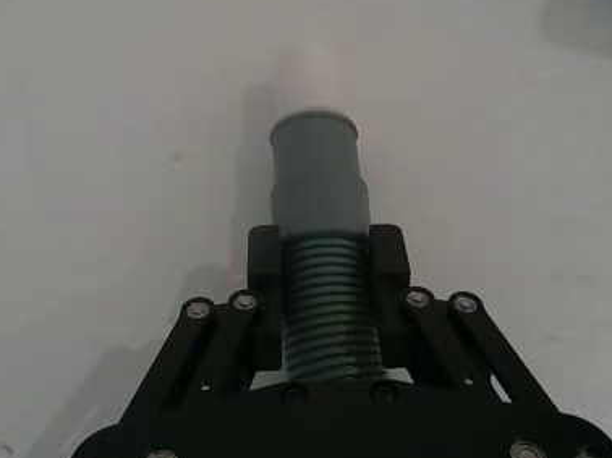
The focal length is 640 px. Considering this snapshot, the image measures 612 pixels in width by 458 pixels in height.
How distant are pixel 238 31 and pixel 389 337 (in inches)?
4.35

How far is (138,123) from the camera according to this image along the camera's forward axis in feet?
0.612

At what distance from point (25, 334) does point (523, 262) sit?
0.127m

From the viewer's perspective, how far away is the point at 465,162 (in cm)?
17.6

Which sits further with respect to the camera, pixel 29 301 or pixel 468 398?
pixel 29 301

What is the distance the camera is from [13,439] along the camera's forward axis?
5.95 inches

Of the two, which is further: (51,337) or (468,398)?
(51,337)

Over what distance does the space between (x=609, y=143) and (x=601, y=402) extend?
7.5cm

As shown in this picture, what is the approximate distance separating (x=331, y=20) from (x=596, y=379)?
0.411ft

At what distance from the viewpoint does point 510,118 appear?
184 mm

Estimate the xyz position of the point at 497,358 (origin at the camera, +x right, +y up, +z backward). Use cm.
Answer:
(3.8, -2.6, -13.0)

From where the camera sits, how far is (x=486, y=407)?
0.351 feet

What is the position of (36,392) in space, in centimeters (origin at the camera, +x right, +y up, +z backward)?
(-6.4, -3.9, -15.5)

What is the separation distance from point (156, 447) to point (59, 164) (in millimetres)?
104

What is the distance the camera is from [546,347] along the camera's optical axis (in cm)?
15.6

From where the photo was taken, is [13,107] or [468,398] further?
[13,107]

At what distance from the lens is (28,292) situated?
0.163 m

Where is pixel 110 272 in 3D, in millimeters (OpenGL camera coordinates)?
(-50, -11, -166)

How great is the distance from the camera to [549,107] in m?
0.187

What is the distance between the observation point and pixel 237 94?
192mm

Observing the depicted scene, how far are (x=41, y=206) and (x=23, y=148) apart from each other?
2.1cm
